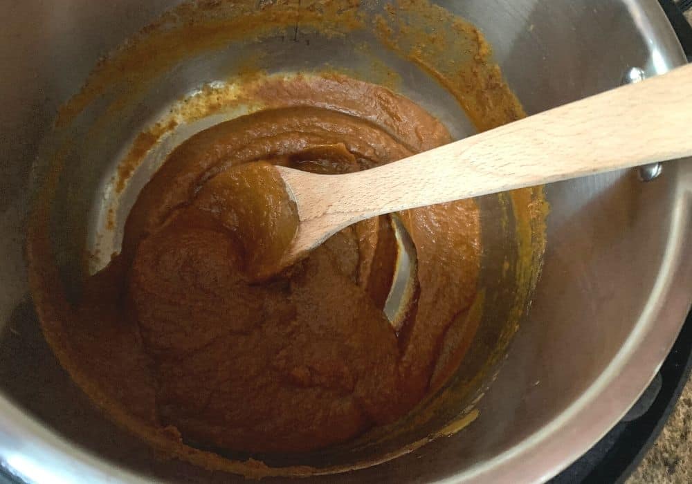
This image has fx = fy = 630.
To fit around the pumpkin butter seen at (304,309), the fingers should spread 180 millimeters.
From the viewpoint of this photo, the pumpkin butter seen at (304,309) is 291 millimeters away.
